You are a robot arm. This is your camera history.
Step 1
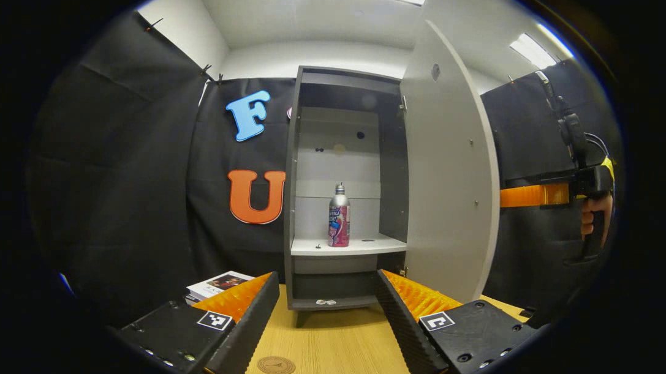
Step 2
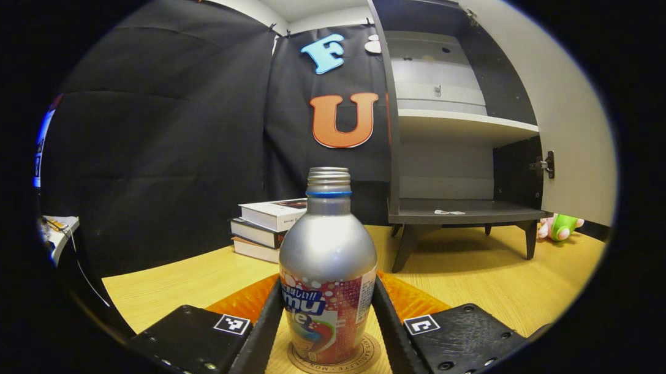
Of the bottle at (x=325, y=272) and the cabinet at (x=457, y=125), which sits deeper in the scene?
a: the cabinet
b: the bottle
a

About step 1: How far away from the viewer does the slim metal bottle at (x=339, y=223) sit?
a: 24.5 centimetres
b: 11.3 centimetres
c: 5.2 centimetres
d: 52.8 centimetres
d

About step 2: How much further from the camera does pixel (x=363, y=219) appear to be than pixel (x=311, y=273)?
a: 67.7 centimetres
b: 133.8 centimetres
a

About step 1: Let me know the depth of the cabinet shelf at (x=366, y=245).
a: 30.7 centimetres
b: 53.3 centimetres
b

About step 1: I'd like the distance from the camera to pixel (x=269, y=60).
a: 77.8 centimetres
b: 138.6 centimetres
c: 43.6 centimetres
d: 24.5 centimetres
b

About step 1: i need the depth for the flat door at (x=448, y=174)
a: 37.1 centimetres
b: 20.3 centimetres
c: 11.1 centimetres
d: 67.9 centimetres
a

